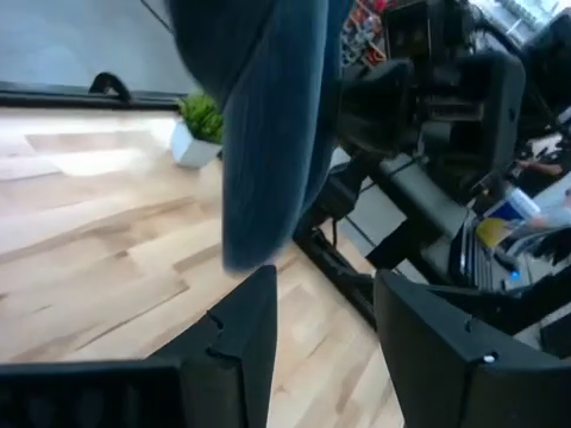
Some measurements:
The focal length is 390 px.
Of point column 79, row 35 and point column 41, row 201, the one farther from the camera is point column 79, row 35.
The camera is separated from point column 469, row 264 by 987 mm.
Comparing point column 167, row 77 with point column 502, row 79, the nearer to the camera is point column 502, row 79.
As the crow flies, point column 41, row 201 to point column 469, row 264 is 943 mm.
Of point column 489, row 161 and point column 159, row 188, the lower depth value goes to point column 489, row 161.
distance from point column 79, row 35 to point column 489, row 161 is roughly 2936 mm
